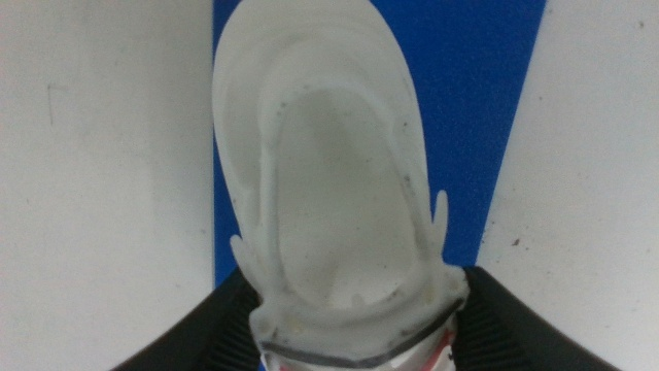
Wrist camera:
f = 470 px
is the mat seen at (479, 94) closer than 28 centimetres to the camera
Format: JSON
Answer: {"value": true}
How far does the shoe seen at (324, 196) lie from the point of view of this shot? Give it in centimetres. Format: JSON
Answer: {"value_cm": 15.9}
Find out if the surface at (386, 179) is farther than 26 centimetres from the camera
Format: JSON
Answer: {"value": false}
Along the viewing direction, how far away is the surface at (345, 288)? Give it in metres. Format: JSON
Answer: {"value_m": 0.158}
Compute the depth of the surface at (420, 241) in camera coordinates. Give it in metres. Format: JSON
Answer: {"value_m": 0.168}
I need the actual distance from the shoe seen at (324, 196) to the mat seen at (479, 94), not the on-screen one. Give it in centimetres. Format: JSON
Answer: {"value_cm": 6.2}
